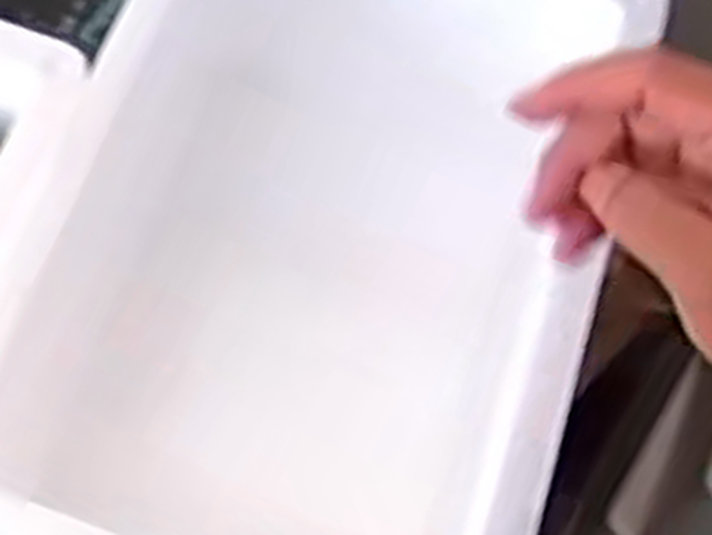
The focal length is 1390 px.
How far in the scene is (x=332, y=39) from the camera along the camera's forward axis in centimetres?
66.4

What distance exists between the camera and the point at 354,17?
2.153 ft

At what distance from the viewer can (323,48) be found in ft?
2.187

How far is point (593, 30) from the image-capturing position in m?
0.637

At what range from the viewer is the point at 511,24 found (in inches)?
25.40
